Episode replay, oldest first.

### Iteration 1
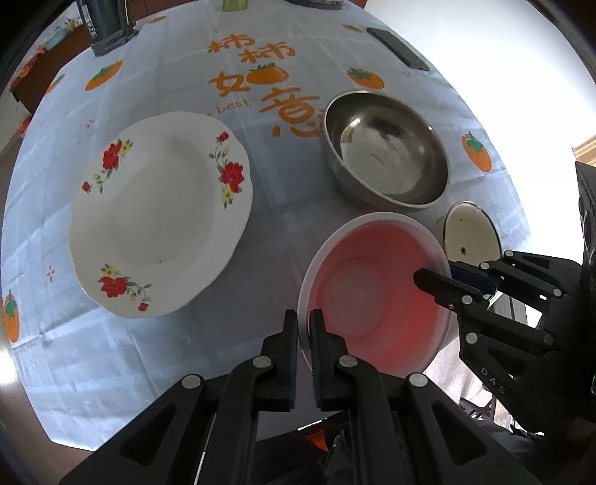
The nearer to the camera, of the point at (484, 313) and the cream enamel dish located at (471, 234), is the point at (484, 313).
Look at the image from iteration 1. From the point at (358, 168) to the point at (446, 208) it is 13.1 centimetres.

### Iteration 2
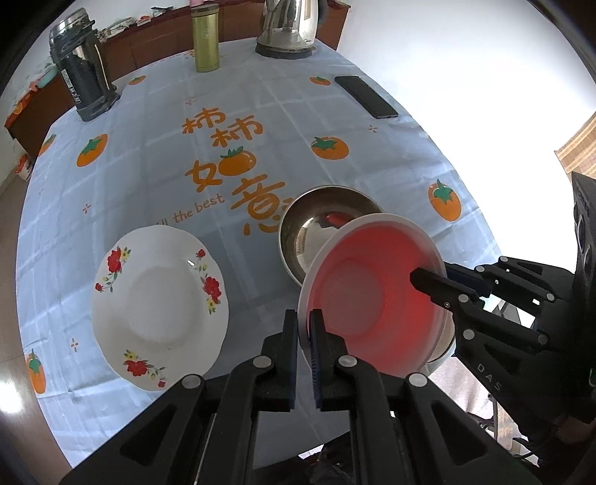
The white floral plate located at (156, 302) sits 21.8 centimetres from the camera.
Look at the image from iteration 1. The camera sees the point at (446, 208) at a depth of 23.6 centimetres.

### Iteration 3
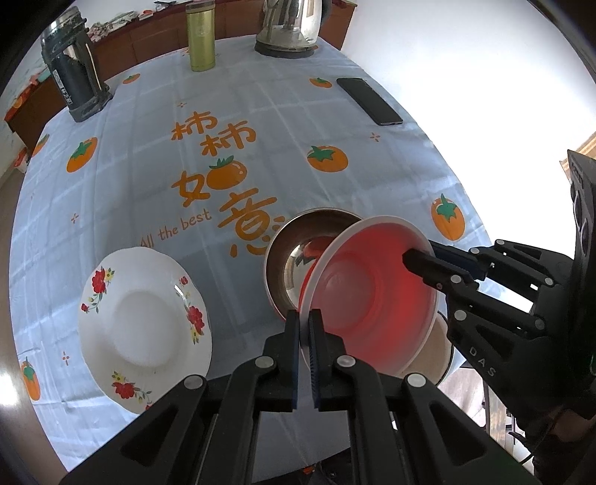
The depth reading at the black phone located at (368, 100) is 37.7 centimetres.

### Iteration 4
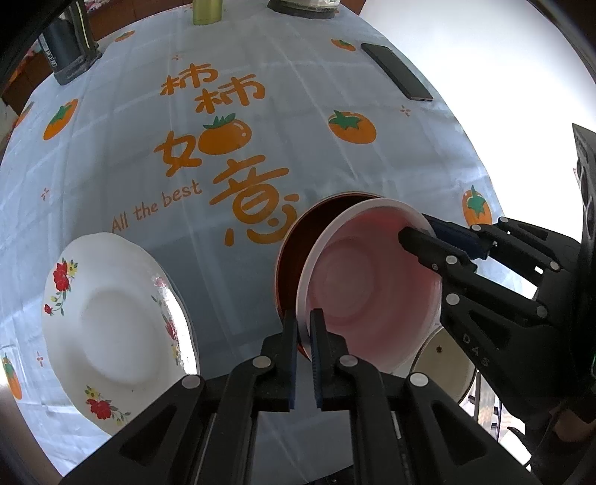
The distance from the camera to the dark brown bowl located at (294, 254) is 14.4 centimetres.
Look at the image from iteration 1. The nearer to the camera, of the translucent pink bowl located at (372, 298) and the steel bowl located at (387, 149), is the translucent pink bowl.
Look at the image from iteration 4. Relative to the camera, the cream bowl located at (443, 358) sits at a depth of 21.2 centimetres.
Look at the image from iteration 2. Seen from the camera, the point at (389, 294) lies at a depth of 17.5 centimetres.
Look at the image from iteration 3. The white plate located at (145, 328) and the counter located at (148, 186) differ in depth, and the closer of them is the white plate.
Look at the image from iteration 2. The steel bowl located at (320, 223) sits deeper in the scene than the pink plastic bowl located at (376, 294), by 7.5 centimetres.
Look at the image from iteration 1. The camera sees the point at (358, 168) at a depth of 20.1 centimetres.
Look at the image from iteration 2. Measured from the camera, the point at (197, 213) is 27.2 centimetres away.
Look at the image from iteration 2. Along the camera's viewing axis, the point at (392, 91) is 70.4 centimetres out.
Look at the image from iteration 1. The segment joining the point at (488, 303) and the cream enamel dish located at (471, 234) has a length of 15.4 centimetres.
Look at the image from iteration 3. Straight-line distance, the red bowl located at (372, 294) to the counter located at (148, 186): 31.4 centimetres.
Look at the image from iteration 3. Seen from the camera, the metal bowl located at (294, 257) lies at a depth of 22.6 centimetres.
